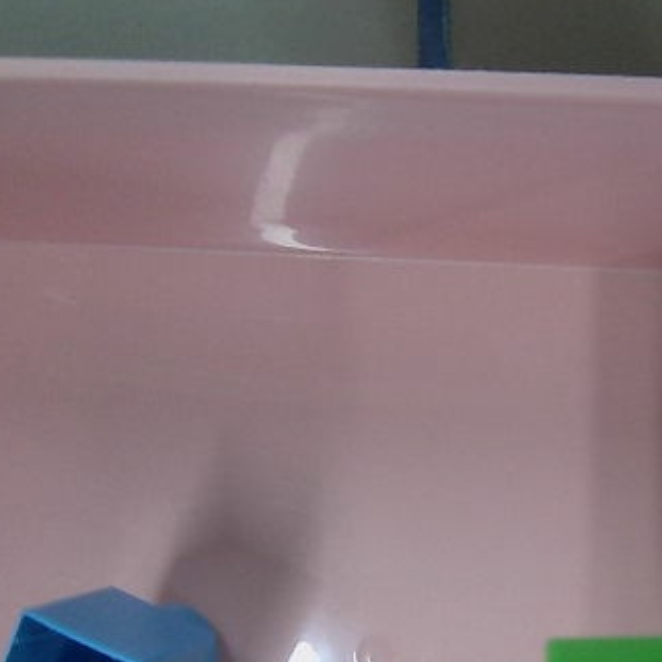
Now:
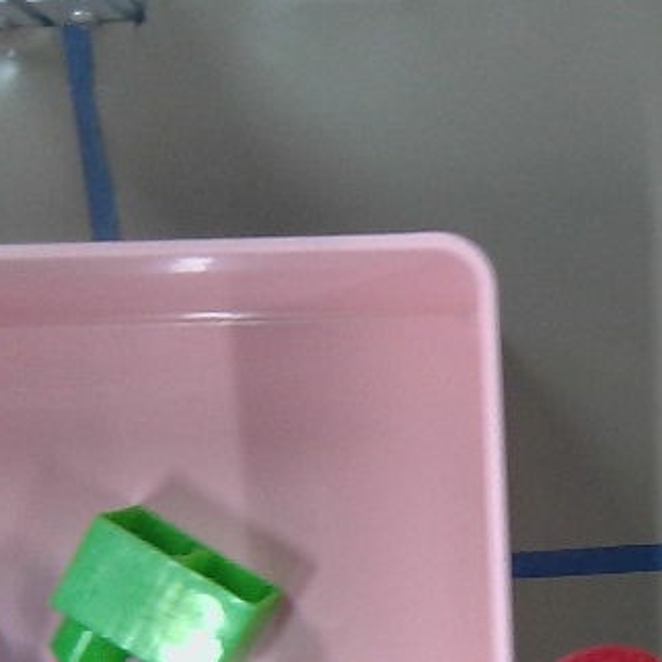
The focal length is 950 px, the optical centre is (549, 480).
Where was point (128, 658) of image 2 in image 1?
out of view
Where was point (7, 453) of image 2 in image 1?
[269, 410]
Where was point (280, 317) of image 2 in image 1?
[656, 268]
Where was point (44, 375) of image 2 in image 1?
[332, 313]
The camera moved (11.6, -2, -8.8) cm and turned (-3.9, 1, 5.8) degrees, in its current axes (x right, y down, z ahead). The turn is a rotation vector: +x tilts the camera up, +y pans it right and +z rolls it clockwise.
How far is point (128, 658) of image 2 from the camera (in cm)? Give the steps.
Match in image 1: out of view, so can't triangulate
Depth by eye ~ 35.9 cm
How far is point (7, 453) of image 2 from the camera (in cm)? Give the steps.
Match in image 1: (269, 410)
Lens distortion: small
Corrected for the turn = (269, 410) rotated by (3.9, -1, -5.8) degrees = (240, 374)
Parallax in x = 240 - 7 = 233 px
Pixels from centre = 240 - 549 = -309 px
Depth = (focal length * move right - pixels from centre * move ahead) / parallax = (950 * 11.6 - (-309) * (-8.8)) / 233 = (11020 - 2719.2) / 233 = 8300.8 / 233 = 35.6 cm
